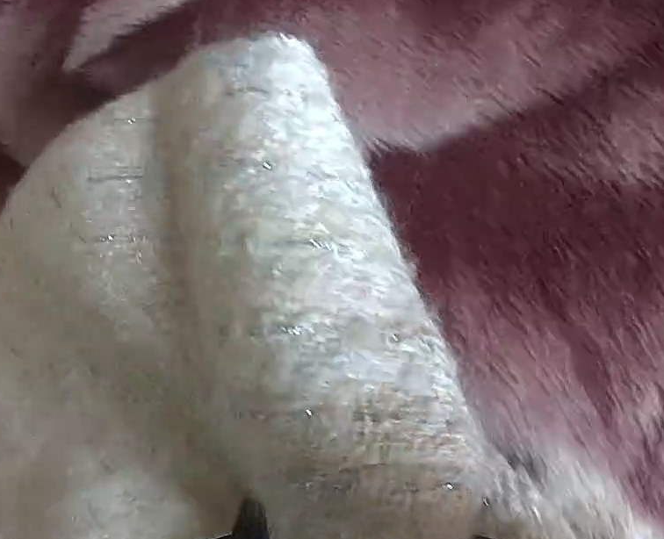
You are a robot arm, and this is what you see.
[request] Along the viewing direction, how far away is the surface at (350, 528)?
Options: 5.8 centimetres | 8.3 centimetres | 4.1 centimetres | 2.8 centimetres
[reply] 8.3 centimetres
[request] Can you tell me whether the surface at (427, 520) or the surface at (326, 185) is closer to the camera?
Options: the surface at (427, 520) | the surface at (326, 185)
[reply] the surface at (427, 520)
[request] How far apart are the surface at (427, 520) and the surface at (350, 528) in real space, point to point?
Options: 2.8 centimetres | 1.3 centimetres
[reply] 1.3 centimetres
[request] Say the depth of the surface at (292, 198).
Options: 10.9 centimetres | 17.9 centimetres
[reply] 10.9 centimetres
